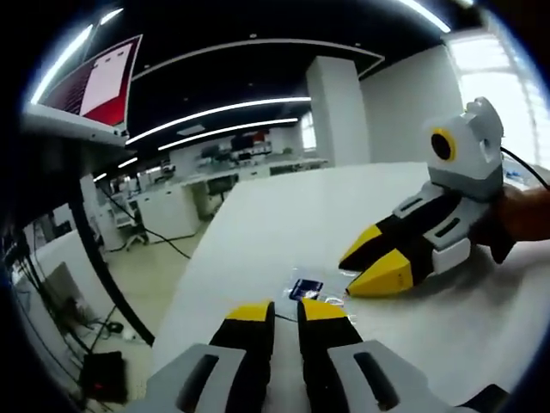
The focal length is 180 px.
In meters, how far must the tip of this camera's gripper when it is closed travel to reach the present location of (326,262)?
0.061

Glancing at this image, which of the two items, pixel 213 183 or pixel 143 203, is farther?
pixel 213 183

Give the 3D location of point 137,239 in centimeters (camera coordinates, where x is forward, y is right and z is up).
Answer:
(253.6, -270.0, -41.5)

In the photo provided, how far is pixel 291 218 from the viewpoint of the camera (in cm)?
29.0

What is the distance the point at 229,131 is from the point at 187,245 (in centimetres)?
371.8

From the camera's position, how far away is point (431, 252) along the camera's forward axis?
8.7cm

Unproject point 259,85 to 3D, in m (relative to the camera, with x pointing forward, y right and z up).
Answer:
(3.205, -0.536, 2.868)

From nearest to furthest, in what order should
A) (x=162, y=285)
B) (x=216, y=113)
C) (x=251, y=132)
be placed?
1. (x=162, y=285)
2. (x=216, y=113)
3. (x=251, y=132)

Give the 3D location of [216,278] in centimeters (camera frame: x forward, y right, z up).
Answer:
(16.4, -6.7, -6.0)

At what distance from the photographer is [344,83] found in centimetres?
220.3

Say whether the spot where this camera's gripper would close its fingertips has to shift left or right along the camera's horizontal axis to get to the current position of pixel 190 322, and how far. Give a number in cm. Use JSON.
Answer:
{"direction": "left", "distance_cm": 6.9}

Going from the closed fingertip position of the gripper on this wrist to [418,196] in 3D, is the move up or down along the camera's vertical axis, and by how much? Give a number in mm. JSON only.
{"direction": "up", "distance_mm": 70}

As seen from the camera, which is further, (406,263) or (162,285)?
(162,285)

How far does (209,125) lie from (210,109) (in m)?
0.724

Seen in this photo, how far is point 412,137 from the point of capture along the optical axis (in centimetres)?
228.3

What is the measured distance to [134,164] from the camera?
377.5cm

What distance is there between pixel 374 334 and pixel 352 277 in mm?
59

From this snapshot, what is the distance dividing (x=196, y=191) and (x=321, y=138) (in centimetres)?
219.9

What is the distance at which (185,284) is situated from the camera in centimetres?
15.6

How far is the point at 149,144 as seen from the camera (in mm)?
3821

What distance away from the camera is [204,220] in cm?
277.6

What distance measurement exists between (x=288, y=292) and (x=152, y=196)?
265.8 cm

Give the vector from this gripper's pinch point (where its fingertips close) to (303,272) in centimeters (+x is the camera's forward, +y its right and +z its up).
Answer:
(3.4, 2.1, 0.1)

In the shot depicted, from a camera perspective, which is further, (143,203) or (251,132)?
(251,132)

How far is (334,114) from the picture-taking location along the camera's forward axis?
236.2 centimetres

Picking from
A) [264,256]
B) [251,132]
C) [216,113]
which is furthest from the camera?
[251,132]

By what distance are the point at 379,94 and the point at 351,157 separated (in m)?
1.726
